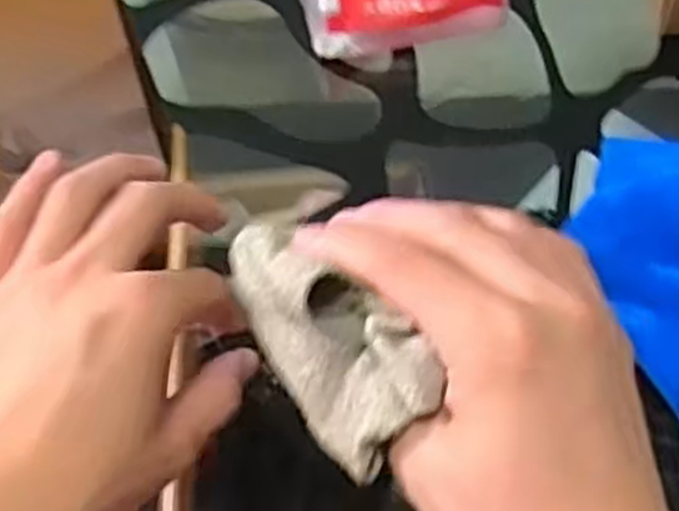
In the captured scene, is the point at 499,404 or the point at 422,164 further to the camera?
the point at 422,164

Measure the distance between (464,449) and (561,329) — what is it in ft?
0.14

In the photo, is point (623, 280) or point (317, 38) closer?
point (623, 280)

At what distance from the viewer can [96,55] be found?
407 millimetres

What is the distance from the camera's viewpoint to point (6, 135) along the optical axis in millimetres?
450

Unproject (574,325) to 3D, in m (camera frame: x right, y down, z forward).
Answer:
(0.066, 0.019, 0.266)

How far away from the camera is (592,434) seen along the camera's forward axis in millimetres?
261

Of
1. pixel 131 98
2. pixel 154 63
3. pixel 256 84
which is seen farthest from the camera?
pixel 256 84

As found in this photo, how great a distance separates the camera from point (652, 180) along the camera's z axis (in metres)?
0.53

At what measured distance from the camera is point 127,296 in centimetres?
30.5

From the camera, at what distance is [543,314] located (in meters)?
0.26

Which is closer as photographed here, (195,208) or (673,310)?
(195,208)

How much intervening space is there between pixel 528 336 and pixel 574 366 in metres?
0.02

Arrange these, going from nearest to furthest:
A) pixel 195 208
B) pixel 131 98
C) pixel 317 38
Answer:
pixel 195 208 < pixel 131 98 < pixel 317 38

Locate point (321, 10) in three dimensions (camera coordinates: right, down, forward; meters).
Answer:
(-0.013, -0.177, 0.683)

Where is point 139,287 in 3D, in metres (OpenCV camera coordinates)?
(-0.065, 0.010, 0.309)

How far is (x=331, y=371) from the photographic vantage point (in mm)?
305

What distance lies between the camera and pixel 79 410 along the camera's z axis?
0.960 feet

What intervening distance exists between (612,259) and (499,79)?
22.6 centimetres

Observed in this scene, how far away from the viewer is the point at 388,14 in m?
0.69

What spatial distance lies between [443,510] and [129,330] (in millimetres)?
112

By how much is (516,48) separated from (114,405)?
486mm

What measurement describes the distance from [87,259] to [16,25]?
5.40 inches
